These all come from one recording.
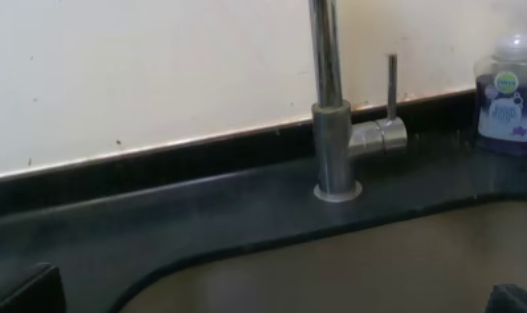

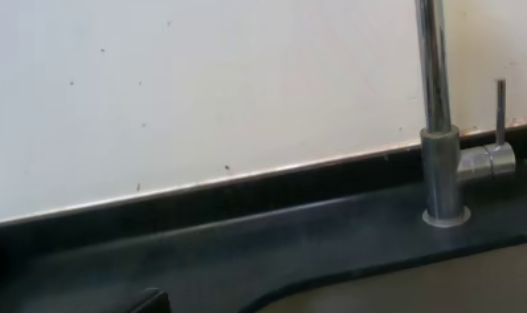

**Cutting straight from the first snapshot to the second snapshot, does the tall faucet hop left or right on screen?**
Right.

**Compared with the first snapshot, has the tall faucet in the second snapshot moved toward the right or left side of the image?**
Right.

